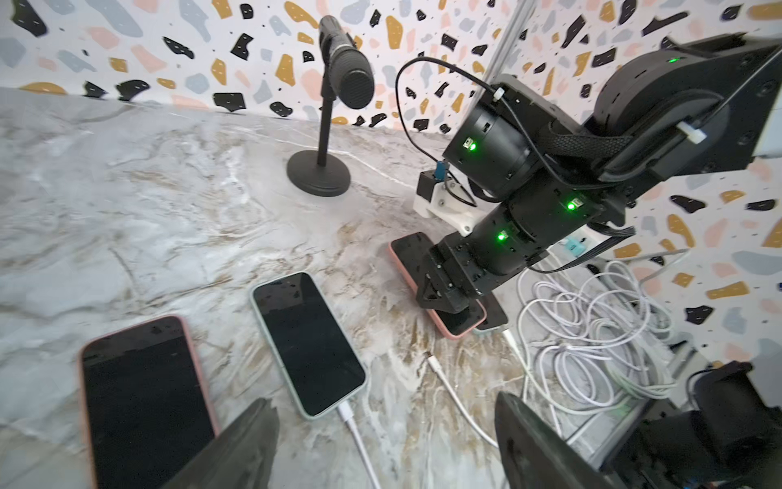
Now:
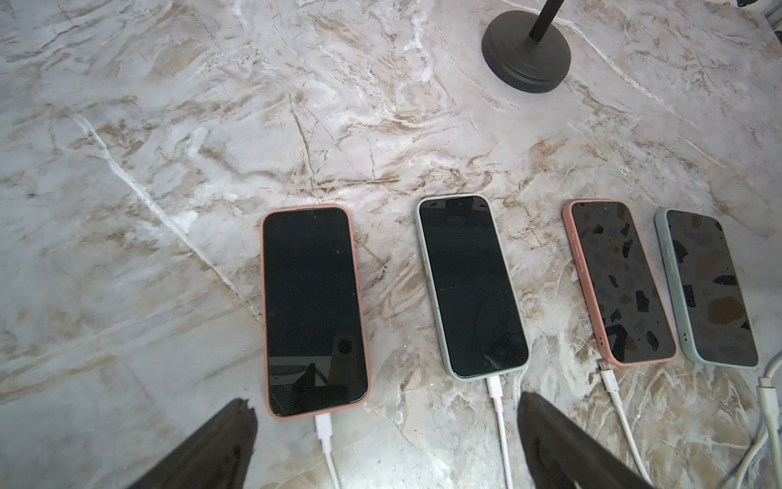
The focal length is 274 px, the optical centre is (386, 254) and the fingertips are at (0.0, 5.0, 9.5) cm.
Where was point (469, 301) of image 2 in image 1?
[309, 352]
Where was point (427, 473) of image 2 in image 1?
out of view
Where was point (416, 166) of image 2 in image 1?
[246, 265]
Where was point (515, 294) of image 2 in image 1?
[347, 335]
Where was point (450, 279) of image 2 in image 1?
[290, 341]
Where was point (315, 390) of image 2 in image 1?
out of view
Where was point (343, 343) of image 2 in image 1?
[191, 436]
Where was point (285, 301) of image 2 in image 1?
[115, 422]
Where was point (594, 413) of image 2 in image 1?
[427, 397]
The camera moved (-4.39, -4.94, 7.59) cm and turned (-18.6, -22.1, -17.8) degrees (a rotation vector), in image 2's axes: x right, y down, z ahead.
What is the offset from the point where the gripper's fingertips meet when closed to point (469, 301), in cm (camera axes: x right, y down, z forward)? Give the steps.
In image 1: (309, 352)
Lens distortion: small
Without the rotation = (309, 352) rotated by (18.6, 22.1, 17.8) degrees = (407, 248)
Shift in x = 407 - 469 = -62 px
Pixels from centre = 407 - 386 = 21 px
Depth = (focal length · move right - pixels from centre · move ahead) / shift = (274 · (-4.39) - 21 · 7.59) / (-62) = (-1202.86 - 159.39) / (-62) = -1362.25 / (-62) = 22.0 cm
Right of the camera ≈ 6.6 cm
Down from the camera ≈ 3.5 cm
From the fingertips = (right, down, depth) - fingertips = (6.6, 3.5, 22.0) - (0.0, 5.0, 9.5) = (6.6, -1.5, 12.5) cm
Would closing now pinch that exact spot? no
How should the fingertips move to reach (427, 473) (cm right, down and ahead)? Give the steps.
In image 1: out of view, so can't triangulate
Depth ≈ 19.7 cm
Right of the camera ≈ 3.0 cm
Down from the camera ≈ 14.8 cm
From the fingertips = (right, down, depth) - fingertips = (3.0, 14.8, 19.7) - (0.0, 5.0, 9.5) = (3.0, 9.8, 10.2) cm
Would closing now pinch that exact spot? no
